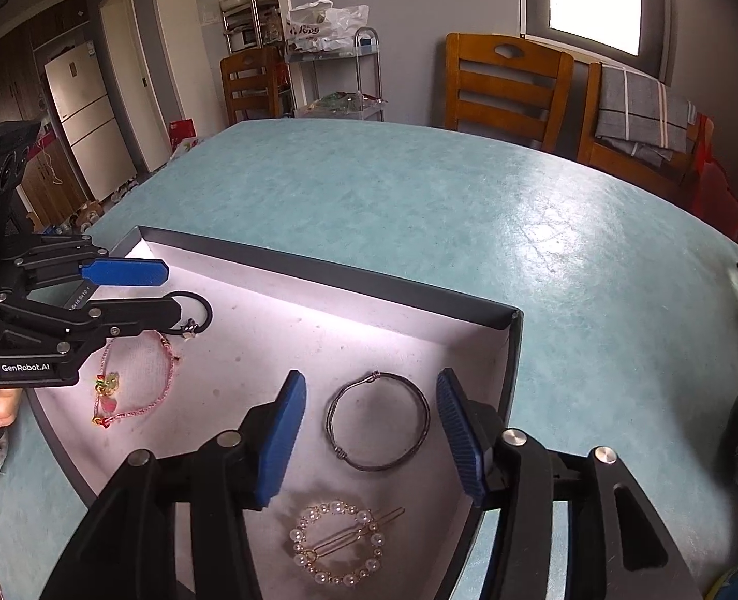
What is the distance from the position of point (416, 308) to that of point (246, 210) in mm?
210

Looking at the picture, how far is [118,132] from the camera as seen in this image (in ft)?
6.981

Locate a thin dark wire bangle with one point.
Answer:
(379, 421)

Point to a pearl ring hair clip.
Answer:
(338, 543)

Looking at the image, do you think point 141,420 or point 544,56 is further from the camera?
point 544,56

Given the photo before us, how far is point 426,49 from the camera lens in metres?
0.853

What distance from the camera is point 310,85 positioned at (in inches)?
46.69

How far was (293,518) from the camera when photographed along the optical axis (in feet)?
0.373

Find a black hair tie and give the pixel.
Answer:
[198,313]

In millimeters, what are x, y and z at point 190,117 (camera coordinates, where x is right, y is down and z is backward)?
(-1277, -1307, -1737)

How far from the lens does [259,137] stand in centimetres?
43.3

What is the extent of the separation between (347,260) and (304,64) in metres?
1.353

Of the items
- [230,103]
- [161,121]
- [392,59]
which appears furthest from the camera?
[161,121]

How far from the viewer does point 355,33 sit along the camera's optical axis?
2.570 feet

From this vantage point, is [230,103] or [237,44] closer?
[230,103]

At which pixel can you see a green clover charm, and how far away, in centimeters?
[111,382], 15.7 centimeters

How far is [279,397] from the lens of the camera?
98 mm

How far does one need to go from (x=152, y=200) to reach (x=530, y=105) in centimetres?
101.6

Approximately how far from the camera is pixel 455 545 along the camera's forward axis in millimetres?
87

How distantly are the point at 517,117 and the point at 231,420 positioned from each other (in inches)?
42.51

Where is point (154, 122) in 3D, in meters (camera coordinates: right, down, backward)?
(-2.146, -1.775, -2.281)
